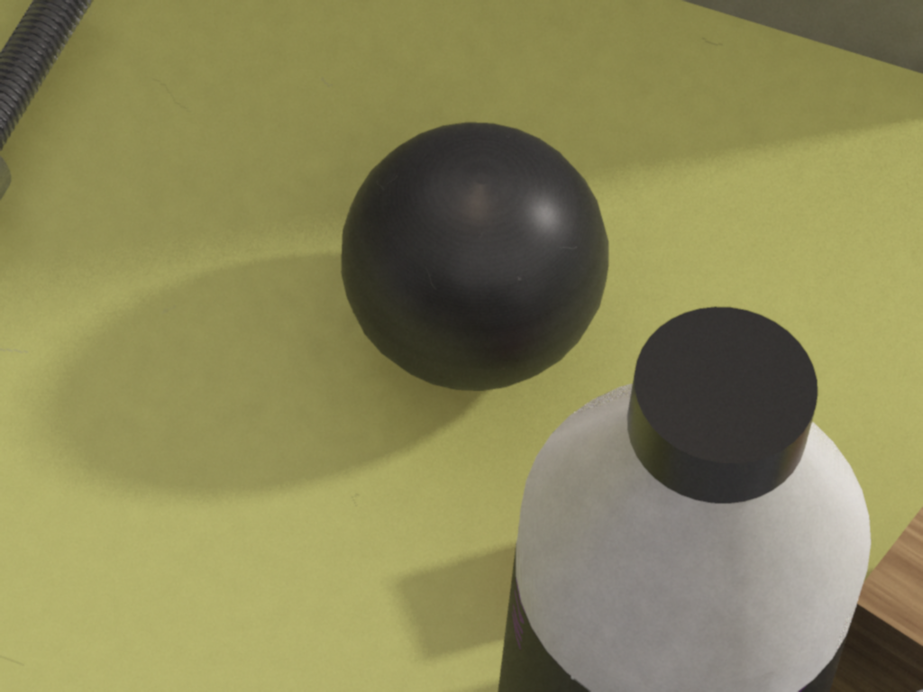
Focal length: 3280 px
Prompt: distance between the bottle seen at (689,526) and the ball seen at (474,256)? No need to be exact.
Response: 137 mm.

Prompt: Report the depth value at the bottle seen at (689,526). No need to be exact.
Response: 541 mm.

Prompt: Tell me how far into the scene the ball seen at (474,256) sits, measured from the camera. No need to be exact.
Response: 665 mm.

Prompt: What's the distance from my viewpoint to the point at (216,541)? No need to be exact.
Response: 686 mm.

